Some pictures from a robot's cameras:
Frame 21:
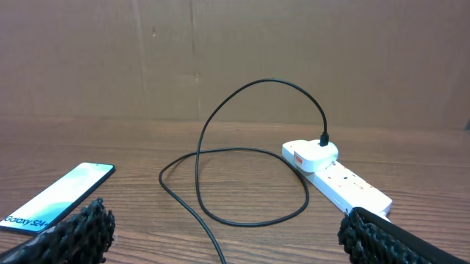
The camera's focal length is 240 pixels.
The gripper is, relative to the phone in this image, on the right.
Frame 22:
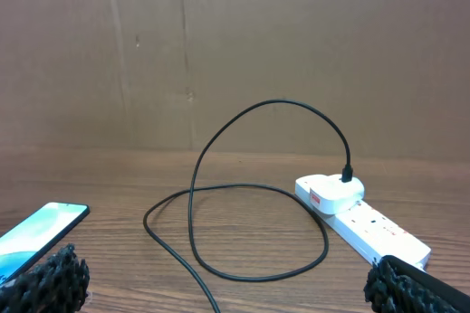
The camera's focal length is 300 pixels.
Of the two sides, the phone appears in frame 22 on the left.
